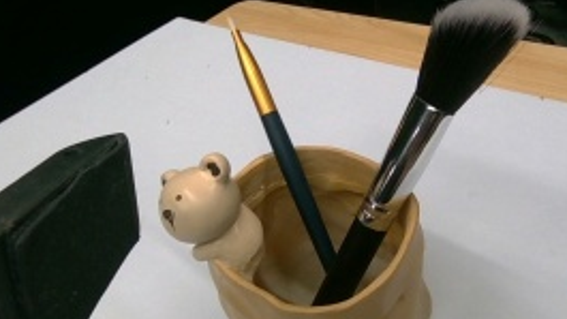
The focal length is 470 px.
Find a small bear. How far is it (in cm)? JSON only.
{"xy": [208, 221], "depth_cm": 14.4}
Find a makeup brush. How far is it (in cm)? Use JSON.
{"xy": [480, 26], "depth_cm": 12.8}
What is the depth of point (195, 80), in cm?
41.1
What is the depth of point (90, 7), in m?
0.870
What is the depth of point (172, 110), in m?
0.379
